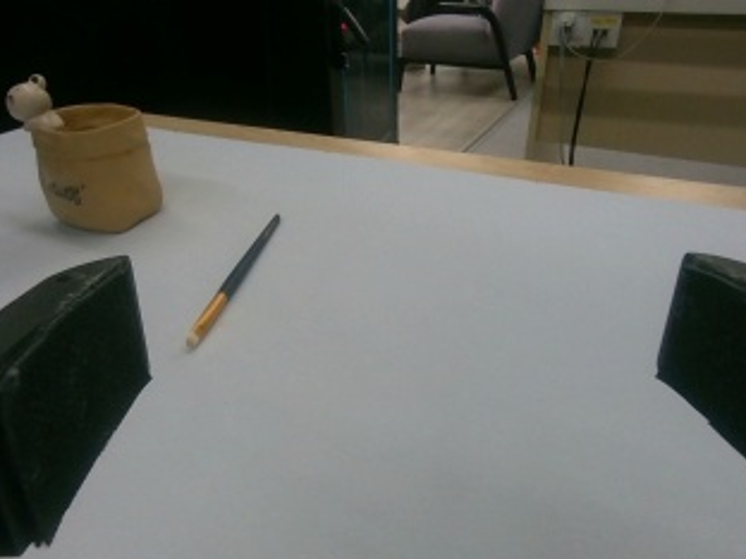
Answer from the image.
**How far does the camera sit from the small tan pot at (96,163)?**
35.5 centimeters

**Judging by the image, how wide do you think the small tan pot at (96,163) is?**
8.0 centimeters

